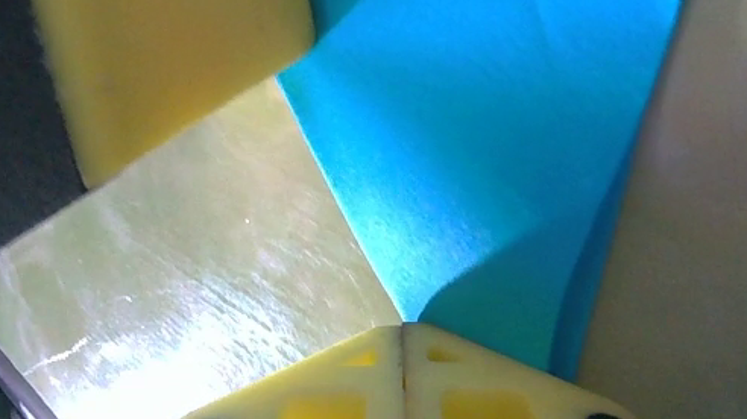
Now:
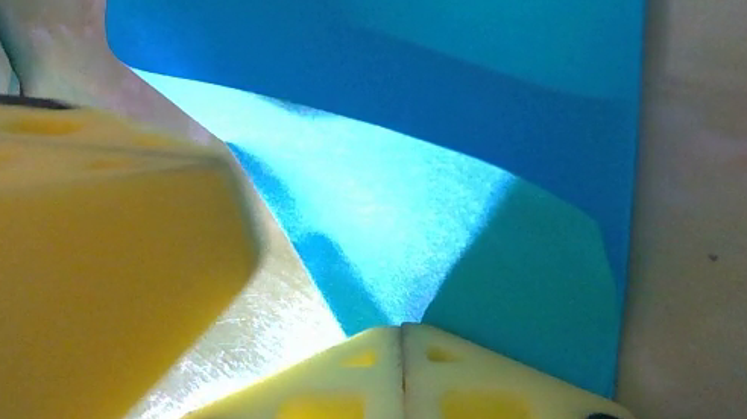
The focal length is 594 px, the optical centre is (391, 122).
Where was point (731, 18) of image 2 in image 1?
out of view
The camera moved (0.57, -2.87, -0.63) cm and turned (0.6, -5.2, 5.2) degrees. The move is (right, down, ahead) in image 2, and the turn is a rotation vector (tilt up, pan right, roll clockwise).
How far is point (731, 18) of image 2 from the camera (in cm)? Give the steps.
In image 1: out of view, so can't triangulate
Depth by eye ≈ 5.2 cm
